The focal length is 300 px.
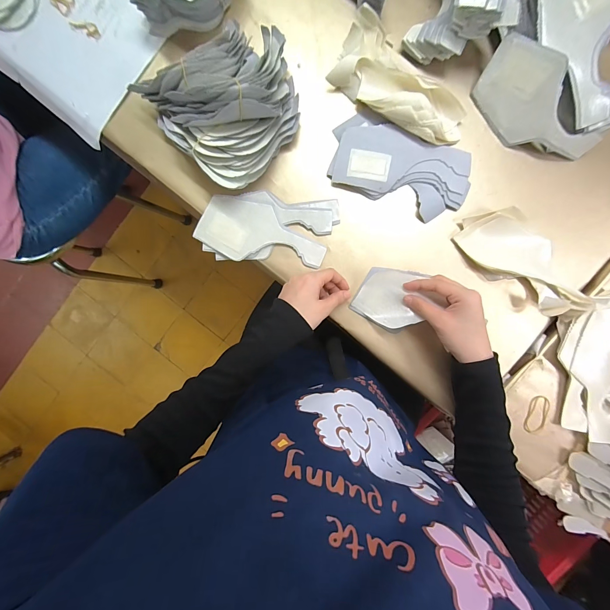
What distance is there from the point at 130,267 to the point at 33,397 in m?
0.628

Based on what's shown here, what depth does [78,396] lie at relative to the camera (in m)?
1.188

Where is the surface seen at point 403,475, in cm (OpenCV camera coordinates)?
(9.1, 15.8, 28.1)

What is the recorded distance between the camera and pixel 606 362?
1.296ft

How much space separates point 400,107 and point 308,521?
1.456 feet

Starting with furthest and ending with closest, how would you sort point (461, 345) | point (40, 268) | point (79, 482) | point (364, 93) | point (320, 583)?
point (40, 268) > point (364, 93) > point (461, 345) > point (79, 482) > point (320, 583)

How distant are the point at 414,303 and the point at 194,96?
369 millimetres

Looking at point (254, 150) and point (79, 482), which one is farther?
point (254, 150)

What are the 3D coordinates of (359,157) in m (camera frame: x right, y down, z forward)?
(0.074, -0.200, 0.410)

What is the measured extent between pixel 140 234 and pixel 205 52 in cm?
90.7

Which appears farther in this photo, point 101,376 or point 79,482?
point 101,376

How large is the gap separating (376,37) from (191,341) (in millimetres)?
1057

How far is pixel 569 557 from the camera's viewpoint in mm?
609

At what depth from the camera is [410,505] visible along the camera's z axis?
0.767 feet

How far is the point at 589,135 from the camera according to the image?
0.376 m

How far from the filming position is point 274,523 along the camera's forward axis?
0.181m

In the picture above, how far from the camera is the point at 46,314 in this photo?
1243 millimetres

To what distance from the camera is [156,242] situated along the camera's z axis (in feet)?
3.699

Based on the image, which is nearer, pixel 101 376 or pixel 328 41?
pixel 328 41

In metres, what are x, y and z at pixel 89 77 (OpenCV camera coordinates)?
(-0.301, -0.318, 0.424)

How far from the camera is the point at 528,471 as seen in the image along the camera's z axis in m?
0.431

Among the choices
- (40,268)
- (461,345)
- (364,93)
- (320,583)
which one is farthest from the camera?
(40,268)

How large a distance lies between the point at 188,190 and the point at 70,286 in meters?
1.111
